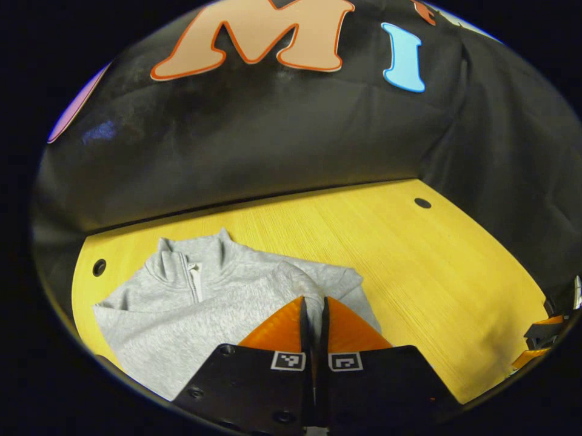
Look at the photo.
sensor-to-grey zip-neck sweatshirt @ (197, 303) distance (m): 0.217
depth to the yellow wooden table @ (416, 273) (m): 0.265
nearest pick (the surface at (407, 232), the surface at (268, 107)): surface at (268, 107)
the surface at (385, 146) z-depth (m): 0.407
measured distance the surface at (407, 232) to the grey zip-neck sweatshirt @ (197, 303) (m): 0.403
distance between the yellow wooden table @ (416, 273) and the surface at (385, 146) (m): 0.341
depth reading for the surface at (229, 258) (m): 0.286
